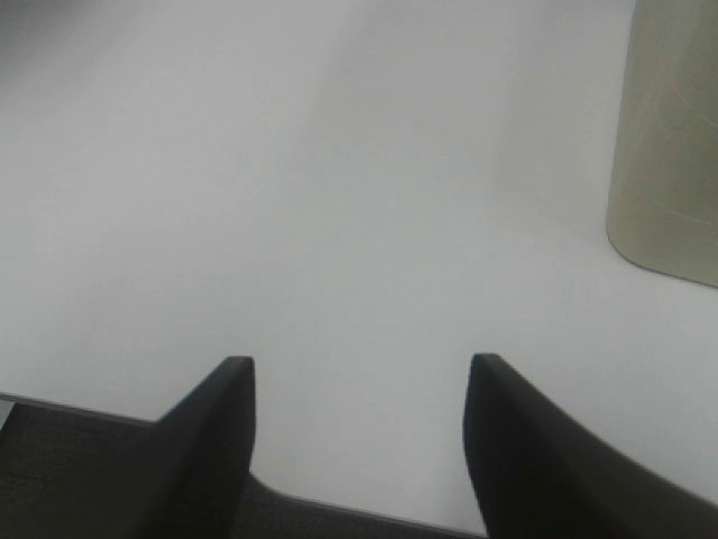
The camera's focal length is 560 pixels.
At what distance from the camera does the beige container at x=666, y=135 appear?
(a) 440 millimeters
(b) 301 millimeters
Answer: (b) 301 millimeters
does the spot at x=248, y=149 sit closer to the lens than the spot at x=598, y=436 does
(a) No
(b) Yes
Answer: (a) No
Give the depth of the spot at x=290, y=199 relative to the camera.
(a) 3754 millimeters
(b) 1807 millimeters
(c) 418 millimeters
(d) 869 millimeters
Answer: (c) 418 millimeters
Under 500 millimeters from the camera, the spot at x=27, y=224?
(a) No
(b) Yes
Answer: (b) Yes
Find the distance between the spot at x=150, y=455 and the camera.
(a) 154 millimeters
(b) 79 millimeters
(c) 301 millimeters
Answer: (b) 79 millimeters
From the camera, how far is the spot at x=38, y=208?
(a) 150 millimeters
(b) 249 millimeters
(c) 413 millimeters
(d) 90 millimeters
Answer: (c) 413 millimeters
